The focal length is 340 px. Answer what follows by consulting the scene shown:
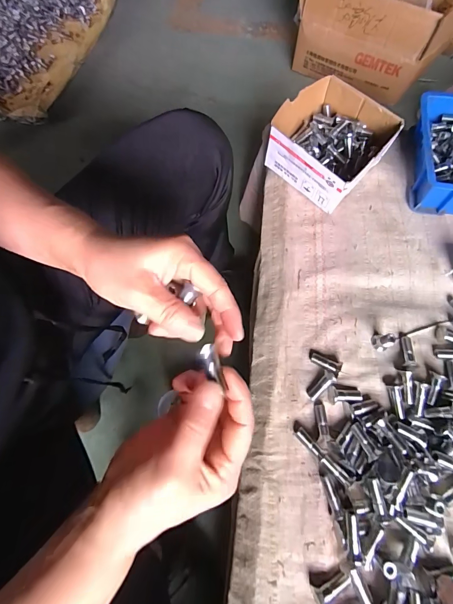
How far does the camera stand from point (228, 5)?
1073mm

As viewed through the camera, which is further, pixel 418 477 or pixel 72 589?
pixel 418 477

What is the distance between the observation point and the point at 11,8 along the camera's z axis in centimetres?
102.8

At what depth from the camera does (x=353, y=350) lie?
1.365ft

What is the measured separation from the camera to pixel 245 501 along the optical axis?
40.6 cm

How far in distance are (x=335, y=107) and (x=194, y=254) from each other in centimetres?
39.1

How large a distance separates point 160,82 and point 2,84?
458 millimetres

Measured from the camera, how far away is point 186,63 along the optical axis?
3.269 ft

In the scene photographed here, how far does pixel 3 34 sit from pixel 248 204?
1.07m

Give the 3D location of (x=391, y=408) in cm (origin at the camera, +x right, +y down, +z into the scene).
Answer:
(18.8, 11.0, 39.8)

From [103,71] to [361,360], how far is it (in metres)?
1.09

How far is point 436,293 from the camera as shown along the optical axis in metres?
0.44

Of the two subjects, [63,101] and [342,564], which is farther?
[63,101]

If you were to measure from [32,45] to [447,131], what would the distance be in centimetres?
125.6

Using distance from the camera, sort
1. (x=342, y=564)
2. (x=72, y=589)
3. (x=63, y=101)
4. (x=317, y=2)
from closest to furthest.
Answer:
(x=72, y=589)
(x=342, y=564)
(x=317, y=2)
(x=63, y=101)

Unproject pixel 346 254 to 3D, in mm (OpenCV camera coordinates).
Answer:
(168, -72, 447)

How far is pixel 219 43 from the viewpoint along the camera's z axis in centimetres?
100.5

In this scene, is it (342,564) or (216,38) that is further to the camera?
(216,38)

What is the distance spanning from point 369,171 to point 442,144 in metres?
0.11

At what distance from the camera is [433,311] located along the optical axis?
16.91 inches

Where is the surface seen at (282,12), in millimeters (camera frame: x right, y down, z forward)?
(212, -1093, 1040)

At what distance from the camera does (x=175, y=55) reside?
1.00 m

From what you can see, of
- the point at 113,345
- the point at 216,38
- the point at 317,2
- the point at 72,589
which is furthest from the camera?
the point at 216,38
